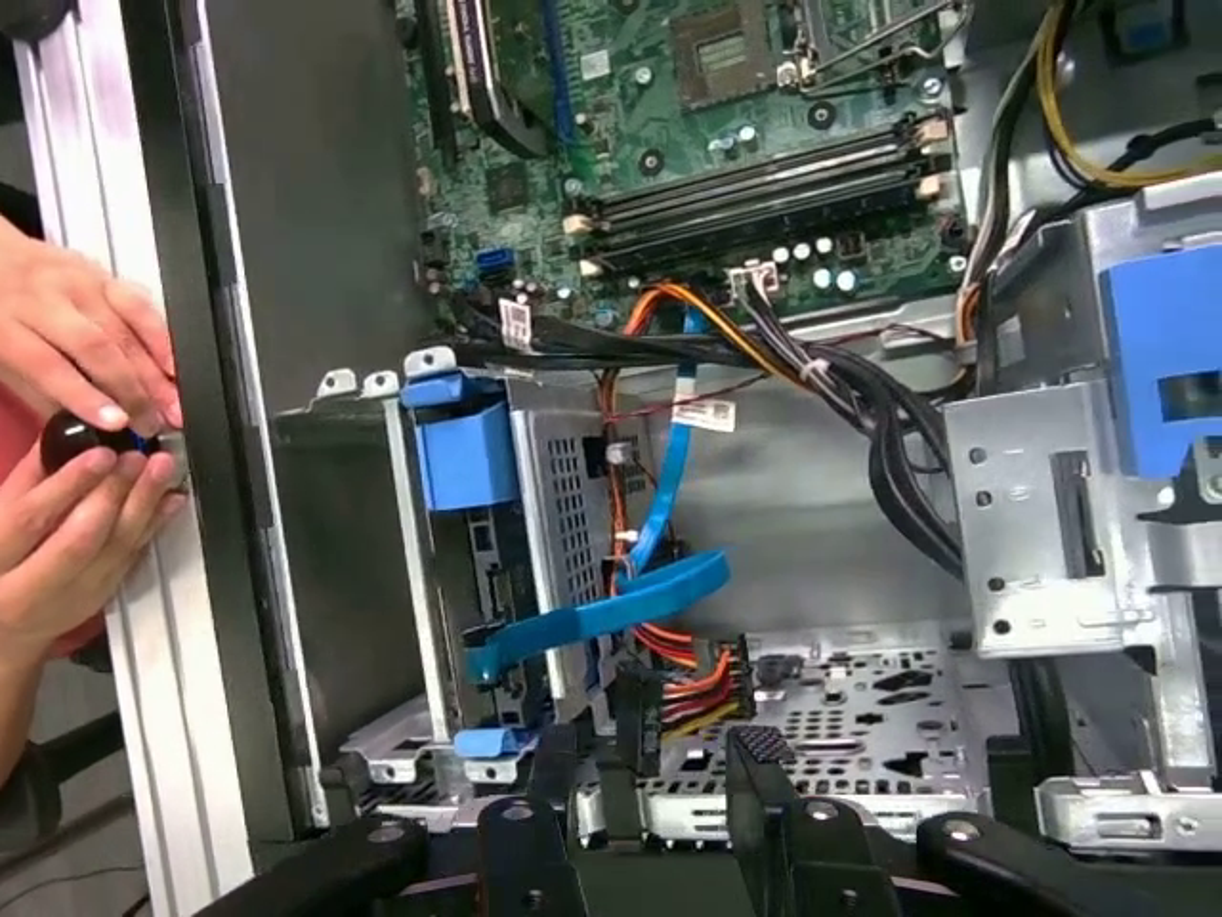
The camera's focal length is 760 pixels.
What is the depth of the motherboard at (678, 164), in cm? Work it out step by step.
Actual size ≈ 24.9 cm
Edges: (419, 164), (953, 164)
Apparent size = 953 - 419 = 534 px
Depth = focal length · actual size / apparent size = 760 · 24.9 / 534 = 35.4 cm
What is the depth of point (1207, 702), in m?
0.164
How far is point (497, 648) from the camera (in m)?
0.157
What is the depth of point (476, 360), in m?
0.319
